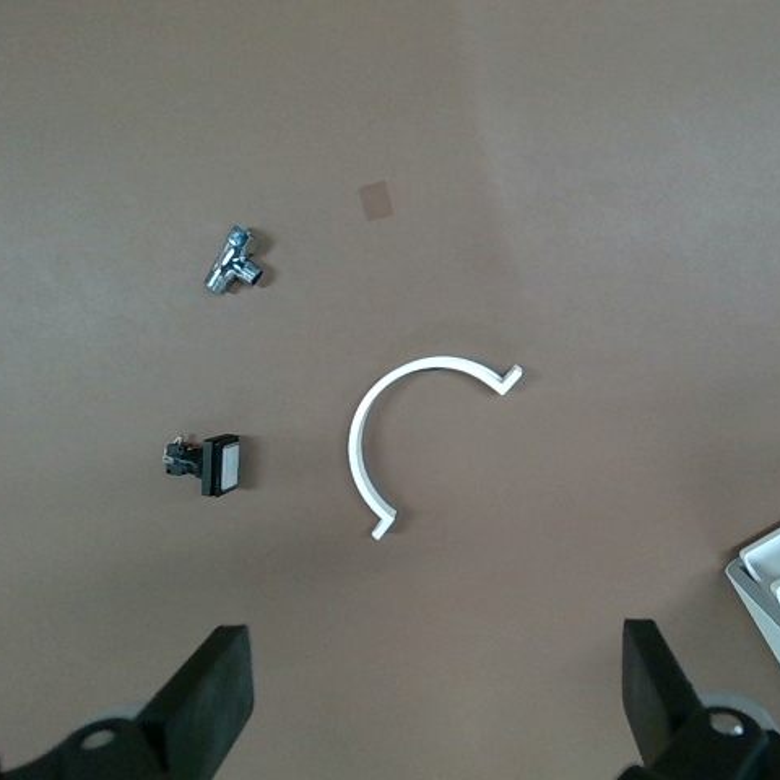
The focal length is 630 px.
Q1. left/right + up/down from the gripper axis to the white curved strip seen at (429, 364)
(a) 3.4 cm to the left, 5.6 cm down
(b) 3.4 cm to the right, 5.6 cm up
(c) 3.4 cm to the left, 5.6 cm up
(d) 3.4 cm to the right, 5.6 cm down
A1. (c) 3.4 cm to the left, 5.6 cm up

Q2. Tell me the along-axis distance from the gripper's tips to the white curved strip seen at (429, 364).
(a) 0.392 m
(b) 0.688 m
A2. (a) 0.392 m

